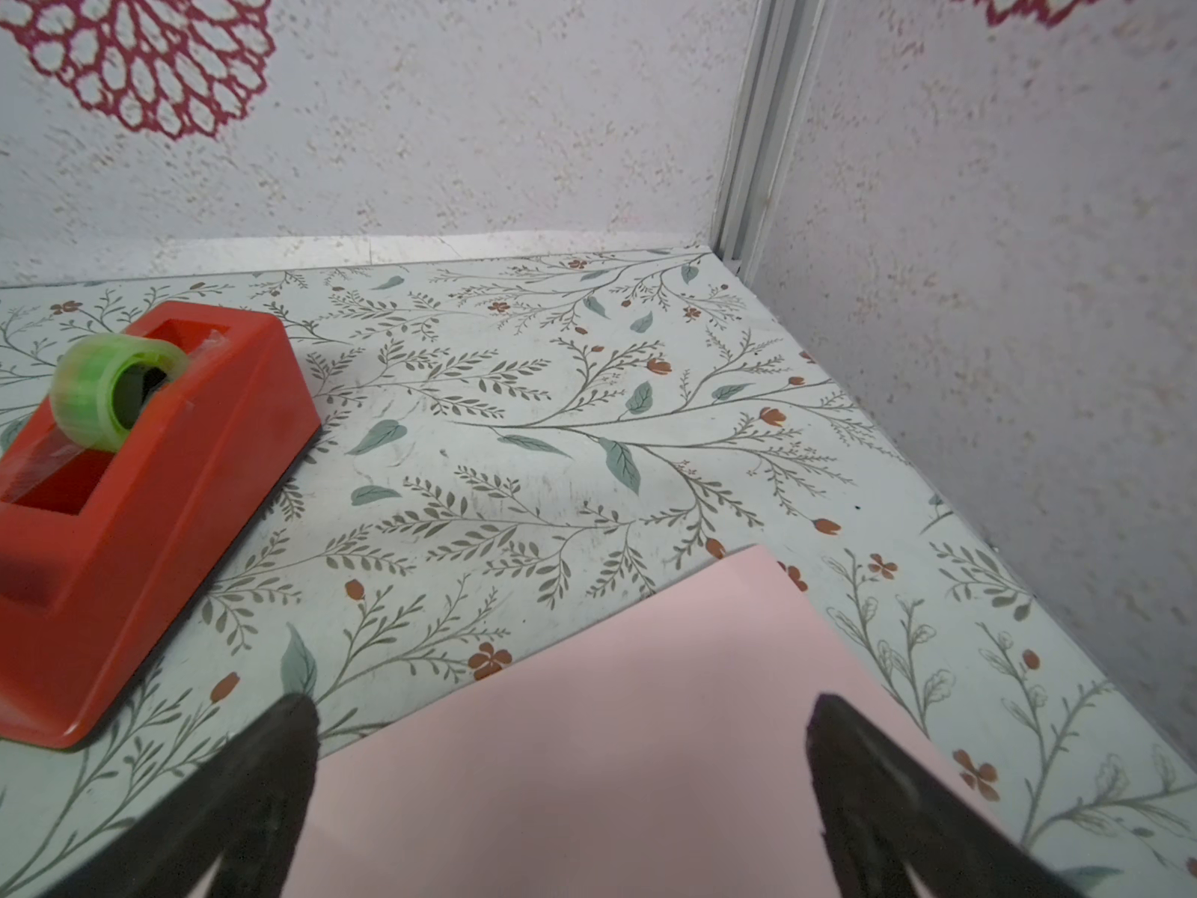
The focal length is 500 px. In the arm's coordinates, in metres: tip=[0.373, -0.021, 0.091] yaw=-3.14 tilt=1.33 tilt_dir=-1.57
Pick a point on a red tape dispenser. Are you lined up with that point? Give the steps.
Red tape dispenser: pixel (8, 634)
Where the gripper would land if lowered vertically: (558, 846)
Gap right in the image: about -0.151 m
Gap up in the image: about 0.034 m
Image right, in the arm's axes = (cos(yaw), sin(yaw)) = (cos(-3.14), sin(-3.14)) = (-1.000, -0.002)
Image up, in the arm's axes = (-sin(yaw), cos(yaw)) = (0.002, -1.000)
Move = gap right * image right + gap up * image up = -0.151 * (-1.000, -0.002) + 0.034 * (0.002, -1.000) = (0.151, -0.034) m
Target = tip + move = (0.373, -0.021) + (0.151, -0.034) = (0.524, -0.055) m
Distance to move = sqrt(0.151^2 + (-0.034)^2) = 0.155 m
Lined up (within 0.02 m)? 0.155 >= 0.02, so no
